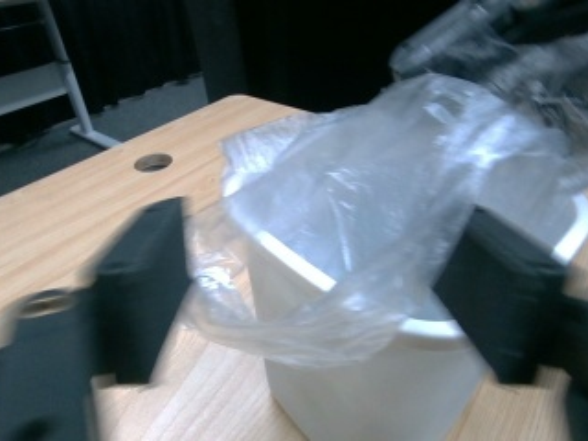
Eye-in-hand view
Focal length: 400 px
Input: Now find how far the surface at (362, 291) is from the surface at (357, 419). Measure in cm. Return JSON.
Output: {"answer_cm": 12.1}
Input: What depth does the camera see the surface at (471, 57) at? Measure in cm. Return JSON.
Output: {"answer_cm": 13.6}
Input: Depth reading at the surface at (221, 92)? Measure in cm. Return JSON.
Output: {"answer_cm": 160.0}
Input: How far does the camera sit from the surface at (362, 291)? Measure in cm. Return JSON.
Output: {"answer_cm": 9.0}
